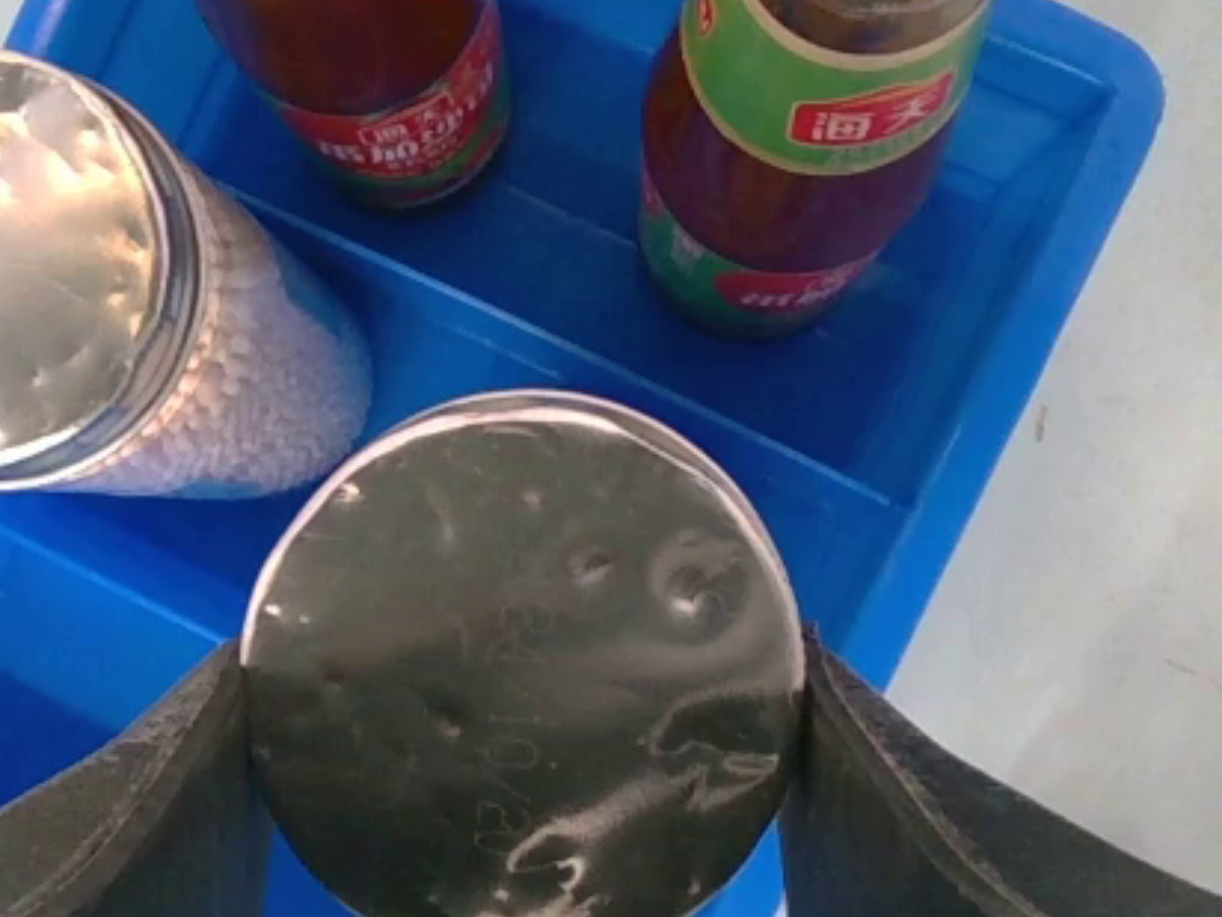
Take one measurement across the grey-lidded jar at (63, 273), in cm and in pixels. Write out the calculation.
Physical size: about 5.5 cm
Edges: (55, 488), (72, 76)
Size in the image = sqrt((72 - 55)^2 + (488 - 76)^2) = 412 px
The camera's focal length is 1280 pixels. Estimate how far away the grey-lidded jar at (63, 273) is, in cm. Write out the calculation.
Distance from the camera = focal length * physical size / size in the image = 1280 * 5.5 / 412 = 17.1 cm
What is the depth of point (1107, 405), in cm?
31.1
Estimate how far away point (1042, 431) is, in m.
0.312
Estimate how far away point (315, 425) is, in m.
0.268
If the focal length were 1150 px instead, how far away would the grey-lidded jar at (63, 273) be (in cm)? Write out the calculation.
Distance from the camera = focal length * physical size / size in the image = 1150 * 5.5 / 412 = 15.4 cm
